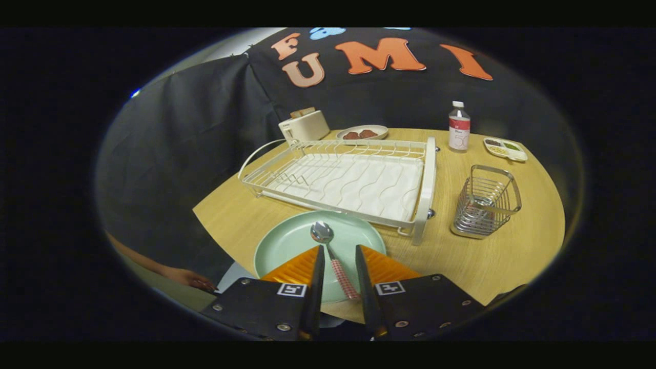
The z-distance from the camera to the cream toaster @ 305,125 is 61.8 cm.
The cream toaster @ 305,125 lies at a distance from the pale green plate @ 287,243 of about 53.3 cm.
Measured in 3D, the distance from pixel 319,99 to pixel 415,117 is 49.0 cm.
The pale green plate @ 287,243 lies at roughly 27.2 cm from the camera.
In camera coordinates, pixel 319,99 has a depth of 74.7 cm.
